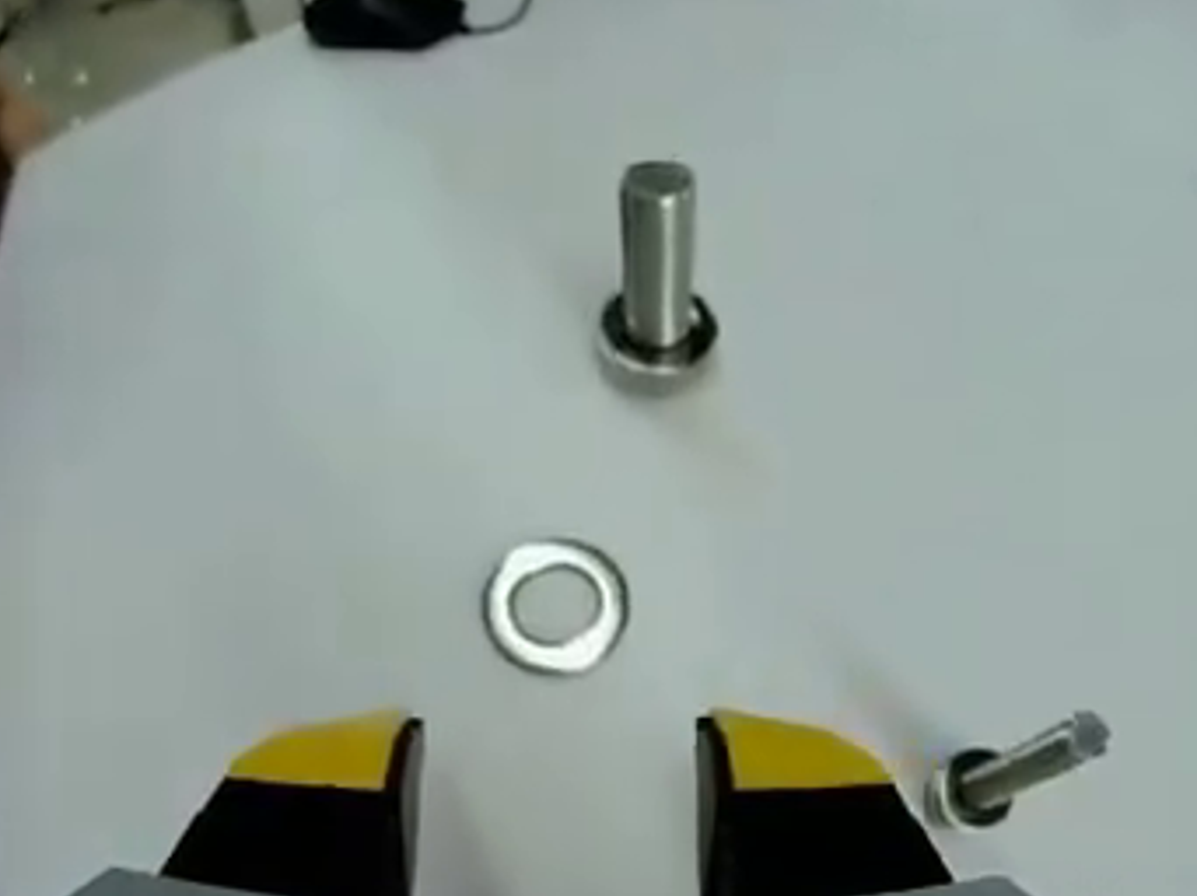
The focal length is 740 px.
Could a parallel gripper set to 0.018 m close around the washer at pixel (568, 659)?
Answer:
No.
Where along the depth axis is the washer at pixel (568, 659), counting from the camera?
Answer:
17.0 cm.
